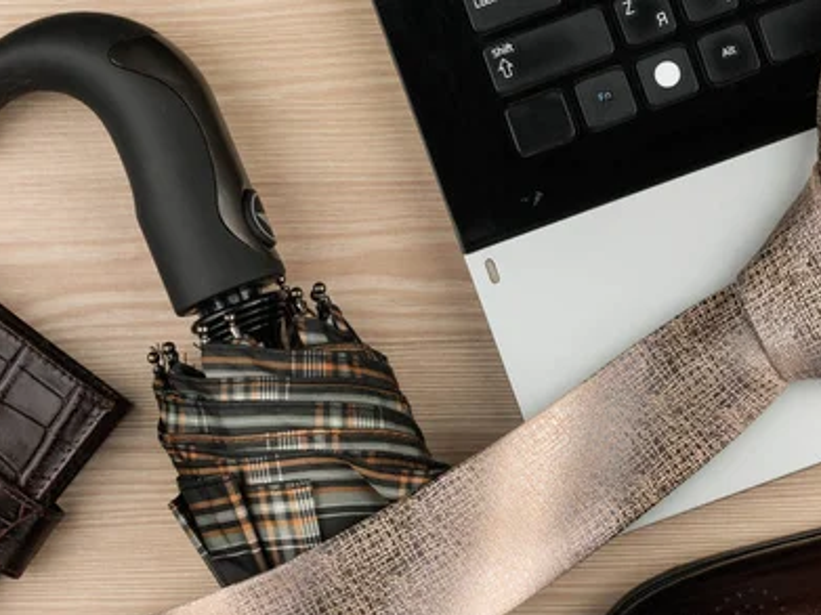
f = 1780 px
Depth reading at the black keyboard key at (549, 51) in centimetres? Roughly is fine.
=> 50
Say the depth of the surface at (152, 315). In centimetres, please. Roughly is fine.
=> 55
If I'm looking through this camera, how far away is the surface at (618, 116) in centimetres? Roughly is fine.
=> 50
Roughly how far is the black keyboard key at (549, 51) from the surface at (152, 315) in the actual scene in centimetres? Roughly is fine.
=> 15
